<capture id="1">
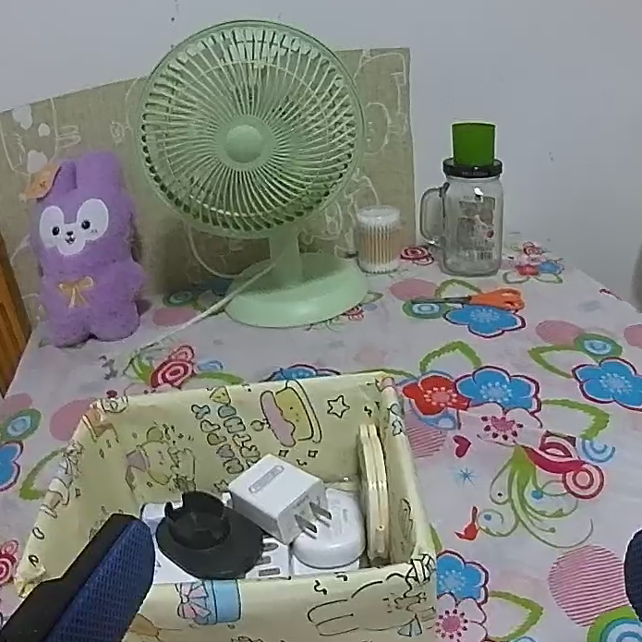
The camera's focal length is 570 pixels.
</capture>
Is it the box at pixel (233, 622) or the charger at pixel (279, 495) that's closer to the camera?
The box.

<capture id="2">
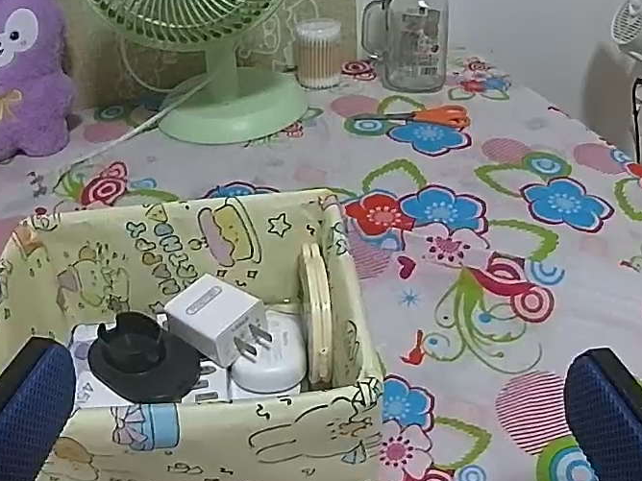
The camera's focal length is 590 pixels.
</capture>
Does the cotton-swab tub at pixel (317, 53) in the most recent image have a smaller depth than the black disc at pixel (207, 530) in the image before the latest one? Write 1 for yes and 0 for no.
0

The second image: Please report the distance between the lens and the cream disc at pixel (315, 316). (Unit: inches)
11.7 inches.

